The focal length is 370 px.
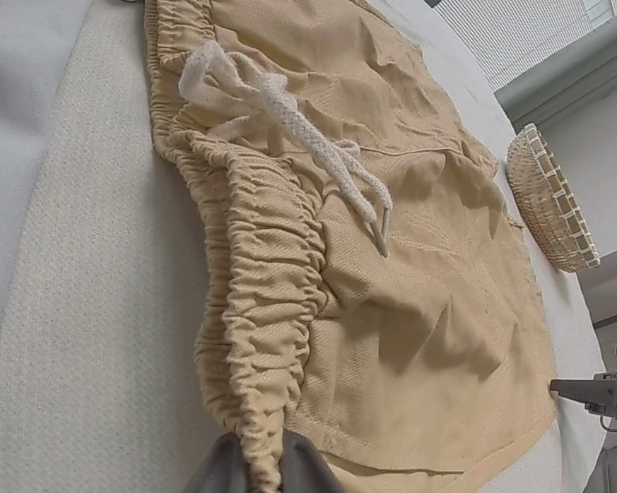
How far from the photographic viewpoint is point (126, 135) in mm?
123

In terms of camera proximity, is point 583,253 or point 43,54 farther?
point 583,253

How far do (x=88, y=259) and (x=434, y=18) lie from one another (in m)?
1.250

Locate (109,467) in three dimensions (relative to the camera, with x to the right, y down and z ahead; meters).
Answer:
(-0.051, 0.059, 0.078)

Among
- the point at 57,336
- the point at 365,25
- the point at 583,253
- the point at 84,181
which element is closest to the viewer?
the point at 57,336

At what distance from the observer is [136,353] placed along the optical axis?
0.097 meters

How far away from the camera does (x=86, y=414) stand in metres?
0.080

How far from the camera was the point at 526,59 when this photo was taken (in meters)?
1.510

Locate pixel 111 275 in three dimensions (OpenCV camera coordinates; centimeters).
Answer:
(-6.0, 0.9, 10.1)

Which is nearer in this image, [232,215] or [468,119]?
[232,215]

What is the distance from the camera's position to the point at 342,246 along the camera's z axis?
0.104 m

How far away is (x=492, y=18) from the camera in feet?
4.313

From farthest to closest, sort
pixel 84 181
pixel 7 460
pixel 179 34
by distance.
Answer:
pixel 179 34 → pixel 84 181 → pixel 7 460

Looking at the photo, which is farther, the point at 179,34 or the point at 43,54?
the point at 179,34

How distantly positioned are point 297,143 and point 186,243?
0.172 ft

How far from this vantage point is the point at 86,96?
11.6cm

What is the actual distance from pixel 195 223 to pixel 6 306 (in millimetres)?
71

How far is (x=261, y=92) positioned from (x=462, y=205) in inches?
9.24

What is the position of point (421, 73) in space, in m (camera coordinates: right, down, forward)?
(0.129, -0.190, 0.380)

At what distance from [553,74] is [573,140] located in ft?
1.343

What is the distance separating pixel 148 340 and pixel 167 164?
2.68 inches

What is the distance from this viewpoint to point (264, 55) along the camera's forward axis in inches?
7.02

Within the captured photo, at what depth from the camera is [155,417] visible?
93 millimetres
